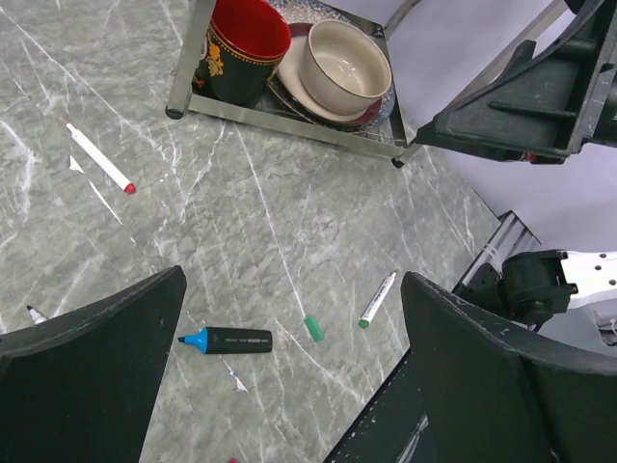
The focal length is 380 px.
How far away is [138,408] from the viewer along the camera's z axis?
0.110 metres

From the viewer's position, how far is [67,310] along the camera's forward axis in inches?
13.73

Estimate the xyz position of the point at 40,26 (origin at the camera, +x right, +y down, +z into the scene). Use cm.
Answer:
(-33.5, -26.1, 47.1)

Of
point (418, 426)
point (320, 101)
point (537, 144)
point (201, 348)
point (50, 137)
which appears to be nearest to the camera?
point (537, 144)

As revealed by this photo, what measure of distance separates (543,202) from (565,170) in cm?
7.7

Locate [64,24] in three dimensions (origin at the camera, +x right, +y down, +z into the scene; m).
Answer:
(-0.318, -0.274, 0.488)

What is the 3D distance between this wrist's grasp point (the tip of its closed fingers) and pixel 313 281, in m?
0.341

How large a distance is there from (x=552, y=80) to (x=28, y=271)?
44.5cm

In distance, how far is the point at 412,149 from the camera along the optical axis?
64.7 centimetres

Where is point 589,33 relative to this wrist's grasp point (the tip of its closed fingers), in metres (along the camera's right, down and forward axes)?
(0.167, -0.132, 0.064)

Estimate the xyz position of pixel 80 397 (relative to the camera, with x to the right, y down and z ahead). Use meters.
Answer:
(-0.050, 0.036, 0.082)

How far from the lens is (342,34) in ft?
1.945

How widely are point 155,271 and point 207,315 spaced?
0.239ft

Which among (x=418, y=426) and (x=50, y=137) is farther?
(x=418, y=426)

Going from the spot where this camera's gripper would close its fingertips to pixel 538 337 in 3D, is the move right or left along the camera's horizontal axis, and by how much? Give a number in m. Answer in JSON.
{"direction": "right", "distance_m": 0.058}

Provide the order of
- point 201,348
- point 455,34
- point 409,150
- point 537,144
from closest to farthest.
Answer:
1. point 537,144
2. point 201,348
3. point 409,150
4. point 455,34

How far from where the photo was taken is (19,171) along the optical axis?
1.257 ft

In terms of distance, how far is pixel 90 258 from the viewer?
377mm

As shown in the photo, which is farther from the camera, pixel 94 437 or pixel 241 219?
pixel 241 219

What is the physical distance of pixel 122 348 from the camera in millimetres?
100

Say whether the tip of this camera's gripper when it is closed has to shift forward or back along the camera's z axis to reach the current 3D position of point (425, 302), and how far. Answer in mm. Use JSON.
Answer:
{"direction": "back", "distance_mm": 32}

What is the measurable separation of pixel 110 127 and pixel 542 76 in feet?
1.455

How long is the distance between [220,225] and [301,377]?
0.202m

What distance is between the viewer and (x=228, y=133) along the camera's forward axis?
53.2 centimetres

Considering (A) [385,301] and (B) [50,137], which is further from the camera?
(A) [385,301]

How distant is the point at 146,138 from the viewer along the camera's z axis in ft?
1.536

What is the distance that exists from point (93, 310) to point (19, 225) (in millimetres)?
347
